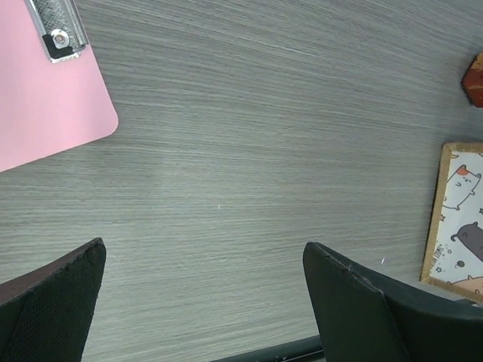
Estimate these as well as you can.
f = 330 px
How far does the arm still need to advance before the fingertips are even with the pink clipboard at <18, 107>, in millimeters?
Looks like 116 mm.

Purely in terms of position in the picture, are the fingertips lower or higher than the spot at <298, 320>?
In the picture, the fingertips appear higher than the spot at <298, 320>.

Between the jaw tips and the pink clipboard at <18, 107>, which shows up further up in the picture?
In the picture, the pink clipboard at <18, 107> appears further up.

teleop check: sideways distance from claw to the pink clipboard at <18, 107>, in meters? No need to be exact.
My estimate is 0.13 m to the left.

